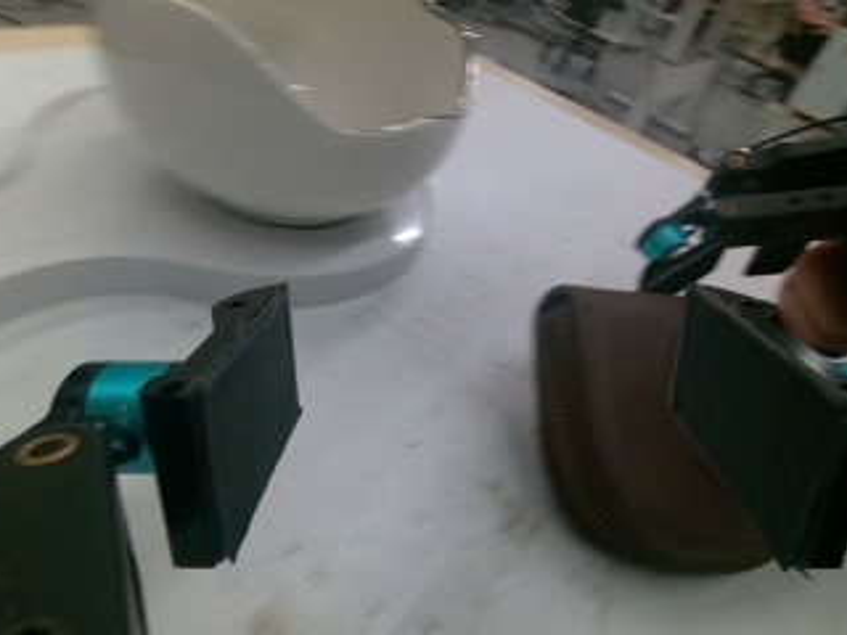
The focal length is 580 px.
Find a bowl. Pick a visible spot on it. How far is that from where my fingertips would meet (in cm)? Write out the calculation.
Where the fingertips would meet: pixel (486, 349), depth ≈ 11.2 cm
Bowl: pixel (295, 99), depth ≈ 16.5 cm
Forward = object depth − fingertip depth = 16.5 − 11.2 = 5.3 cm
Right of the fingertips ≈ -5.0 cm
Down from the fingertips ≈ -6.9 cm
Total distance = √(forward² + right² + down²) = √(5.3² + (-5.0)² + (-6.9)²) = 10.0 cm
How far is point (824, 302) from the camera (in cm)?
23.4
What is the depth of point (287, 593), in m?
0.136
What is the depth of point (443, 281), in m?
0.259
